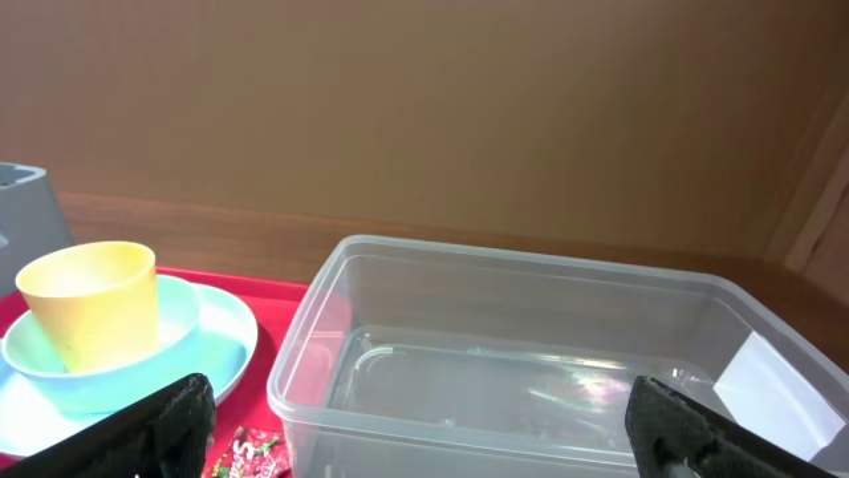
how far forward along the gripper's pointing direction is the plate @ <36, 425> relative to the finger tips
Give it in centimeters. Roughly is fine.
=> Roughly 13 cm.
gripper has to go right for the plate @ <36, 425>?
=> nope
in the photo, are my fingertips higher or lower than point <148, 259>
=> The fingertips are lower in the photo.
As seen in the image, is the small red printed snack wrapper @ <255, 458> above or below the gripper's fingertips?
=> The small red printed snack wrapper @ <255, 458> appears below the gripper's fingertips in the image.
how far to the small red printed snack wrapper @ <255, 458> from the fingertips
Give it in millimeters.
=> The small red printed snack wrapper @ <255, 458> is 219 mm away.
